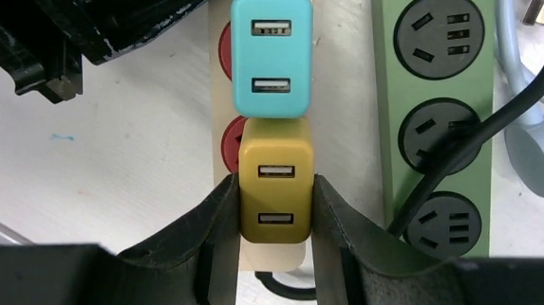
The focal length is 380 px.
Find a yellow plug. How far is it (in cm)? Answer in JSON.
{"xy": [275, 152], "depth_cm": 12.8}
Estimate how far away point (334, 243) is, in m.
0.081
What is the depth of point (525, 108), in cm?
16.0
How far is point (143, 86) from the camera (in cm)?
20.9
